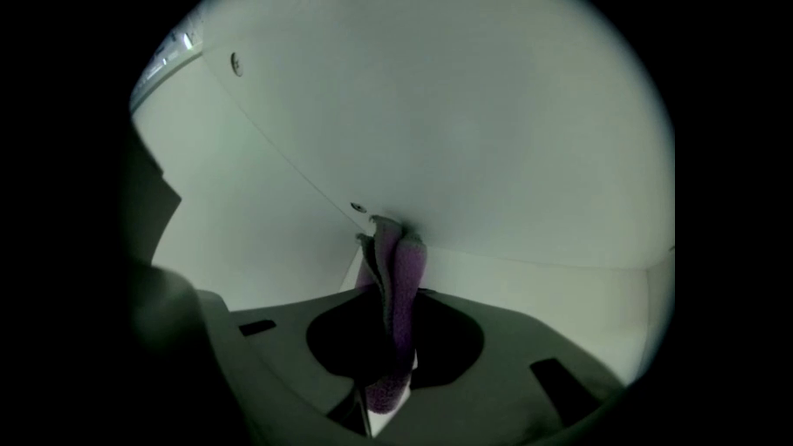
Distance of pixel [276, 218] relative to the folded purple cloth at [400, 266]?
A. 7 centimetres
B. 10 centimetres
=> B
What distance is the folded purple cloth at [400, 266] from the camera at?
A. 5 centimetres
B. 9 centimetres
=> B
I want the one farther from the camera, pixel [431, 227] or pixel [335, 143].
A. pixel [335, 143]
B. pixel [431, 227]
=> B
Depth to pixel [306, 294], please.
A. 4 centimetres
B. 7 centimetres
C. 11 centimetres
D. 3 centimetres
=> C
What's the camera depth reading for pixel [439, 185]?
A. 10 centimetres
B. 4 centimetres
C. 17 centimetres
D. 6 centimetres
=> D
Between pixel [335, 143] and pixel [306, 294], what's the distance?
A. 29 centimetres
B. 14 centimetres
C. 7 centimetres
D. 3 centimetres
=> B
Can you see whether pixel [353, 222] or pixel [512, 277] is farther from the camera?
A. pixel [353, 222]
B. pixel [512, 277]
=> A
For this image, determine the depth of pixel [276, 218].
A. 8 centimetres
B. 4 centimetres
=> A
